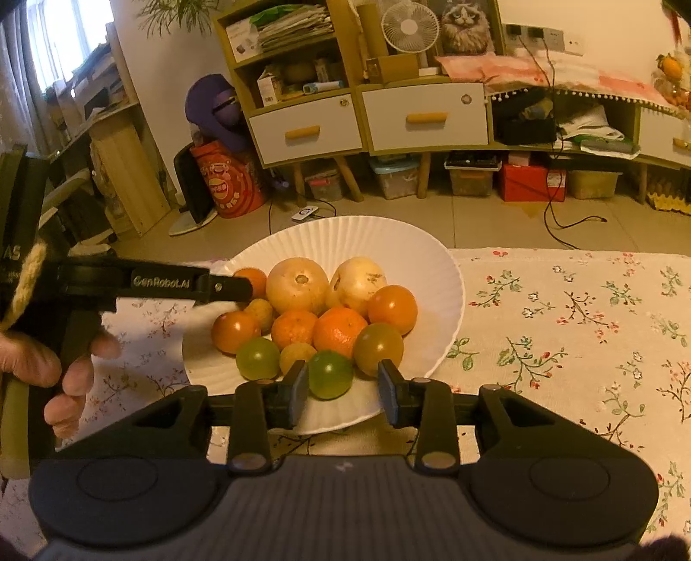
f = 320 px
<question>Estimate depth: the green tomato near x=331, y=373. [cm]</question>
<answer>Approx. 17.2cm</answer>
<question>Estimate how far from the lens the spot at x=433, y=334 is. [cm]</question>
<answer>Approx. 18.7cm</answer>
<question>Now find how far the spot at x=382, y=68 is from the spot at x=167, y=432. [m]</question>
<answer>Approx. 0.969m</answer>
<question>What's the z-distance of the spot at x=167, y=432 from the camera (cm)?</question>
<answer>Approx. 6.0cm</answer>
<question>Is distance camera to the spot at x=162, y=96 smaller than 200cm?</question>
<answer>Yes</answer>
